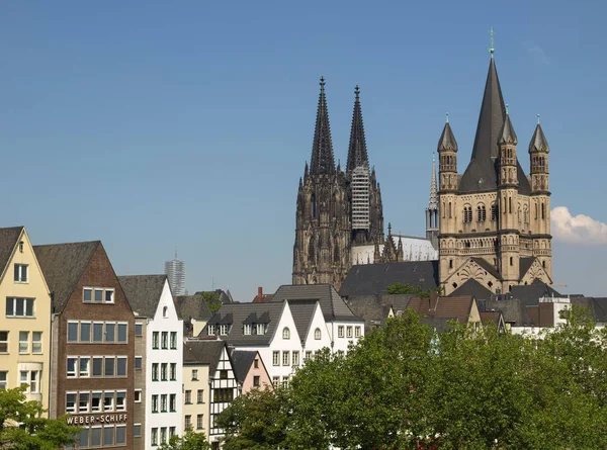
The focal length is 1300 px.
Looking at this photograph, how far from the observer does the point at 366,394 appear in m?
74.7

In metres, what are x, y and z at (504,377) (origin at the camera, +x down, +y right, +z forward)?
(8.52, 11.20, 72.75)

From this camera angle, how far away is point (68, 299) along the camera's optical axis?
77.7m

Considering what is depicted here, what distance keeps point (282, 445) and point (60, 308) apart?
15.5 m

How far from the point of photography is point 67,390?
77125mm

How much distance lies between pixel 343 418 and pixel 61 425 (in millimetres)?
16542

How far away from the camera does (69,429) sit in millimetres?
64688

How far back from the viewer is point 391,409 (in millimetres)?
72875

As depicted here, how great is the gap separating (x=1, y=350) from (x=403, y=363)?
2354 cm

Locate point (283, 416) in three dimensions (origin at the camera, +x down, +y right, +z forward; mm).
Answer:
(11588, -1196, 79062)

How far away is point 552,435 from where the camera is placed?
70250 millimetres

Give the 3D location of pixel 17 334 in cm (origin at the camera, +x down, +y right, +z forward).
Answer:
(628, -1643, 7500)

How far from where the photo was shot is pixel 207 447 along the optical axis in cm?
6975

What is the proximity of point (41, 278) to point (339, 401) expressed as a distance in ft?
62.2

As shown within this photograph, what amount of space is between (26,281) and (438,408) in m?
24.8

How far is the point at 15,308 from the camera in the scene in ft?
246

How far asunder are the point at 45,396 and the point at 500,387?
86.4 feet

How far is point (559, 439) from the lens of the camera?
2817 inches
